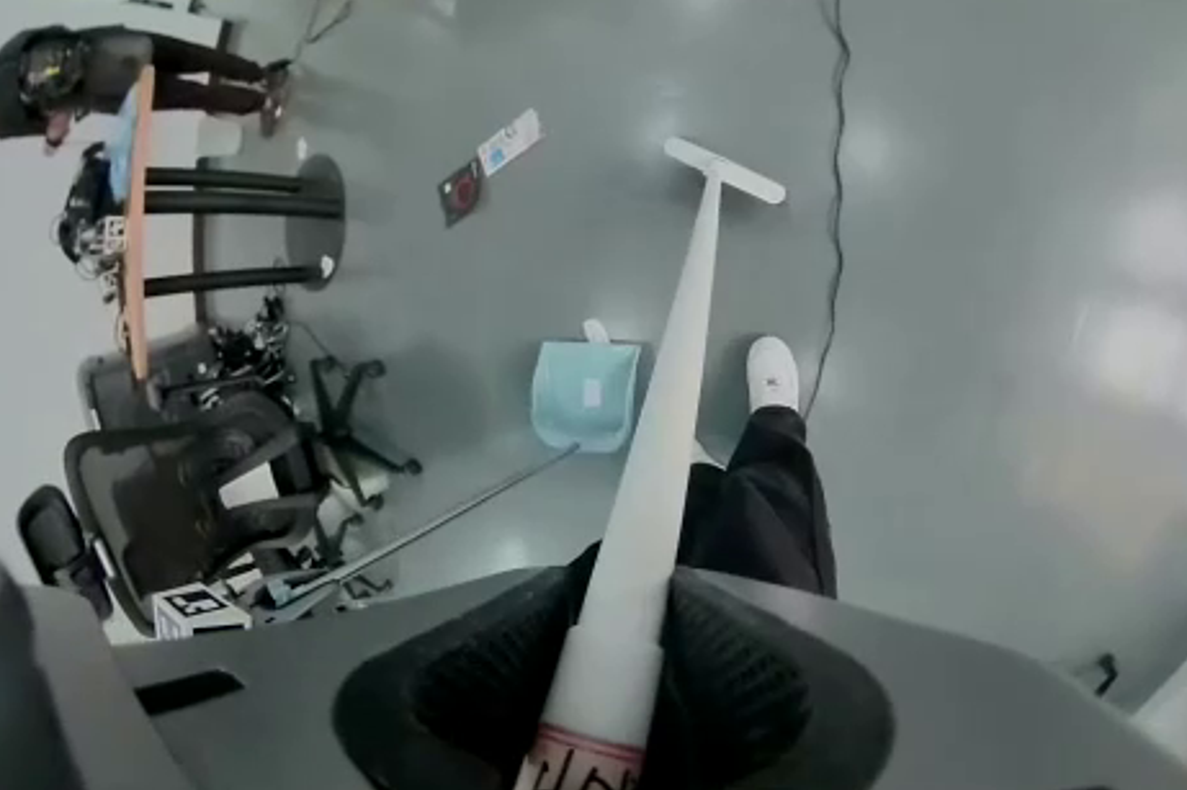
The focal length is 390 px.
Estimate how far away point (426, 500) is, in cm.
138.9
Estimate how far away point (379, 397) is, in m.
1.378
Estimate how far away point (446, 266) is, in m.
1.114
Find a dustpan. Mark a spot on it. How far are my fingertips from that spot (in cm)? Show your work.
Where the fingertips would meet: pixel (587, 557), depth ≈ 10.7 cm
Dustpan: pixel (585, 384), depth ≈ 96.0 cm
Ahead = object depth − fingertip depth = 96.0 − 10.7 = 85.3 cm
Right of the fingertips ≈ -5.6 cm
Down from the fingertips ≈ -2.8 cm
Straight-line distance = √(ahead² + right² + down²) = √(85.3² + (-5.6)² + (-2.8)²) = 85.5 cm
